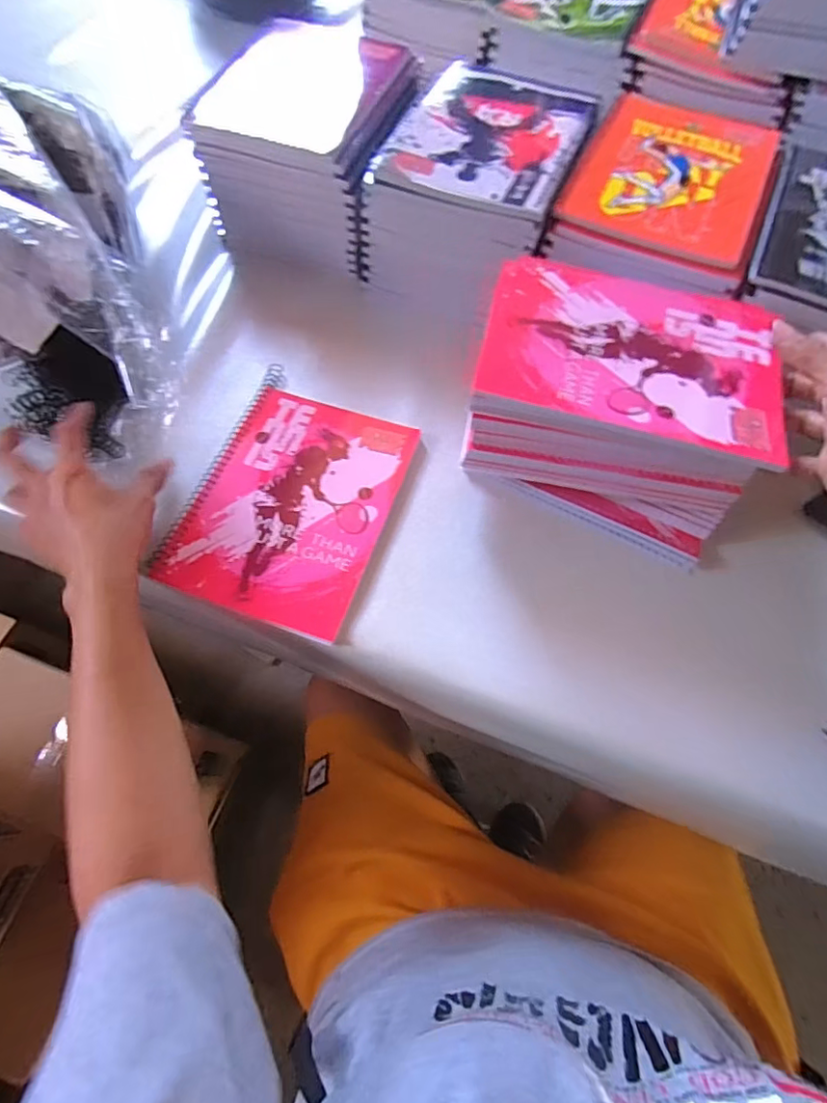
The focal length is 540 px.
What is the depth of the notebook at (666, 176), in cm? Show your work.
Edges: (582, 154), (761, 207)
Actual size ≈ 16.1 cm
Size in pixels = √((761 - 582)² + (207 - 154)²) = 187 px
Depth = focal length · actual size / size in pixels = 540 · 16.1 / 187 = 46.5 cm
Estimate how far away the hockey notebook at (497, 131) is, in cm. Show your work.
Edges: (366, 182), (598, 104)
Actual size ≈ 21.4 cm
Size in pixels = √((598 - 366)² + (182 - 104)²) = 245 px
Depth = focal length · actual size / size in pixels = 540 · 21.4 / 245 = 47.2 cm
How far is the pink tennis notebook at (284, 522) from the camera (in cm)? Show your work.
Edges: (333, 405), (240, 615)
Actual size ≈ 18.6 cm
Size in pixels = √((333 - 240)² + (615 - 405)²) = 230 px
Depth = focal length · actual size / size in pixels = 540 · 18.6 / 230 = 43.7 cm
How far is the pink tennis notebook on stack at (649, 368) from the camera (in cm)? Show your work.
Edges: (480, 348), (783, 416)
Actual size ≈ 22.0 cm
Size in pixels = √((783 - 480)² + (416 - 348)²) = 311 px
Depth = focal length · actual size / size in pixels = 540 · 22.0 / 311 = 38.2 cm
